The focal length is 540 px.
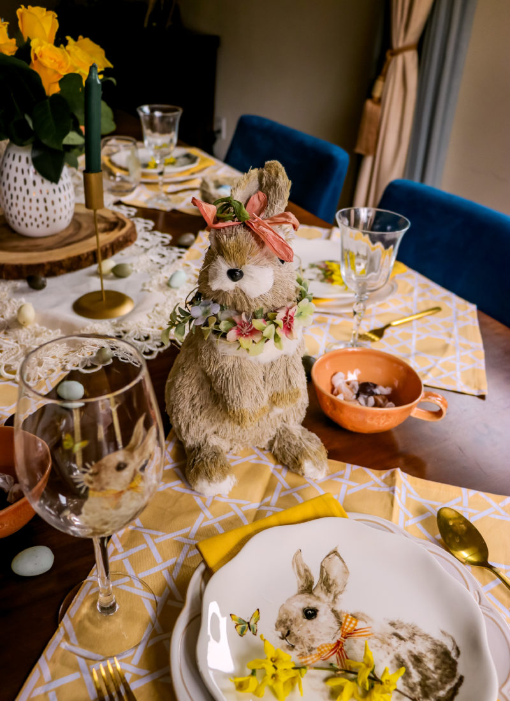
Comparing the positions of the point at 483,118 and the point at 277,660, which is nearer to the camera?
the point at 277,660

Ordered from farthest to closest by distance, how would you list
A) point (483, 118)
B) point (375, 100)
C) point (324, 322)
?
point (375, 100), point (483, 118), point (324, 322)

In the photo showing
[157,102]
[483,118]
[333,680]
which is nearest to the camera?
[333,680]

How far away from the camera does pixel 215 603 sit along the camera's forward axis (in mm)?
439

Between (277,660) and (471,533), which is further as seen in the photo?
(471,533)

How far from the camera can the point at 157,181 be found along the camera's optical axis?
4.74 feet

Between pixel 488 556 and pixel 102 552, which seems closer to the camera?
pixel 102 552

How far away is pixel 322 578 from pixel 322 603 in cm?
2

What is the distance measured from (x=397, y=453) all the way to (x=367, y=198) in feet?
7.12

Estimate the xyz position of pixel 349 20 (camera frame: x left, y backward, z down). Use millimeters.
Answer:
(-444, -2527, -1551)

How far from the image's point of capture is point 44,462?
1.23ft

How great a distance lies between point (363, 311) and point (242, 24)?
306 cm

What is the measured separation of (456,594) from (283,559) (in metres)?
0.15

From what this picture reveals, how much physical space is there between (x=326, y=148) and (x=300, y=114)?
1554 mm

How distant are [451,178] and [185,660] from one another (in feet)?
7.34

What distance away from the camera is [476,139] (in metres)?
2.08

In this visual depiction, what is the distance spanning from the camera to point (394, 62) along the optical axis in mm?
2268

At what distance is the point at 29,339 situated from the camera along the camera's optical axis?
0.84m

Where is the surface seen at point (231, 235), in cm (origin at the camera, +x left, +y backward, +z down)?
(2, -52, -11)

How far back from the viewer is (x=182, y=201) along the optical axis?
134 cm

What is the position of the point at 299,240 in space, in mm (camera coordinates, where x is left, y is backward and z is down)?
(-95, -1156, -236)

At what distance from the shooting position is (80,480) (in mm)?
380

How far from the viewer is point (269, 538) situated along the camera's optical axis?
0.50m
